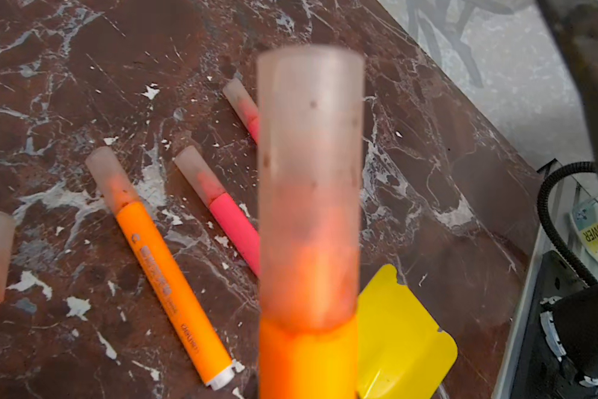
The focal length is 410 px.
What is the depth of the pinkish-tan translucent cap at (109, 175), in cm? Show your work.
Physical size: about 3.4 cm
Opposite edges: (95, 149), (125, 205)
Size in the image = sqrt((125 - 95)^2 + (205 - 149)^2) = 64 px
Distance from the camera = focal length * physical size / size in the image = 410 * 3.4 / 64 = 21.8 cm
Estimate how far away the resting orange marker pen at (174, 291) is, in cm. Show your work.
Physical size: about 13.4 cm
Opposite edges: (97, 148), (224, 384)
Size in the image = sqrt((224 - 97)^2 + (384 - 148)^2) = 268 px
Distance from the camera = focal length * physical size / size in the image = 410 * 13.4 / 268 = 20.5 cm
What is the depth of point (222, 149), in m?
0.285
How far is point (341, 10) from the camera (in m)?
0.498
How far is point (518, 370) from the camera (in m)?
0.318
